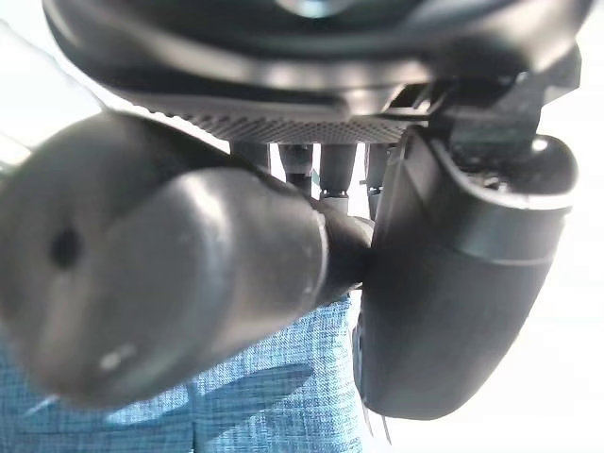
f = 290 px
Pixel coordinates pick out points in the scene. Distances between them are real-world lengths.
How far are pixel x=422, y=333 and pixel x=530, y=65 from each other? Reply in plain English.
Between pixel x=422, y=333 and pixel x=530, y=65, the distance is 57 millimetres.
Estimate the camera's range to pixel x=528, y=195. Reply in plain English.
Pixel x=528, y=195 lies at roughly 53 millimetres from the camera.
Estimate the camera's range to pixel x=530, y=65. Reply in plain English.
The camera is separated from pixel x=530, y=65 by 48 millimetres.
How far off is pixel x=288, y=221 from whoever took this picture? Reply in plain English.
In this image, the depth of pixel x=288, y=221 is roughly 71 millimetres.
How far is pixel x=382, y=130 from me, looking through this camera? Reply in plain English.
The depth of pixel x=382, y=130 is 81 millimetres.
